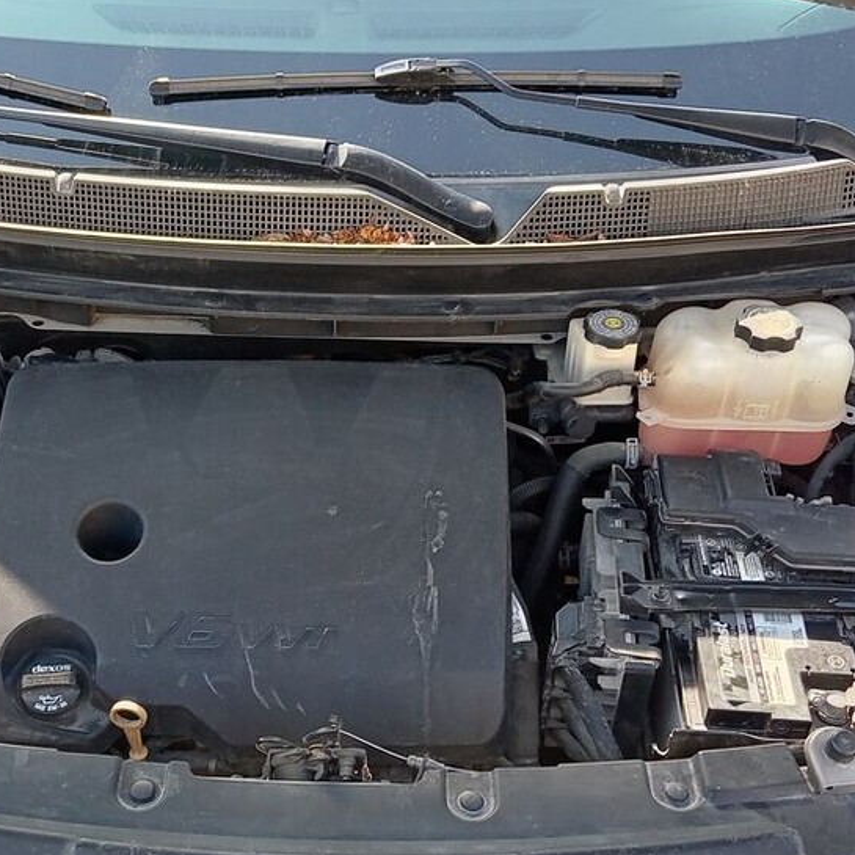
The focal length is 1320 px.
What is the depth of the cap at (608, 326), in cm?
125.0
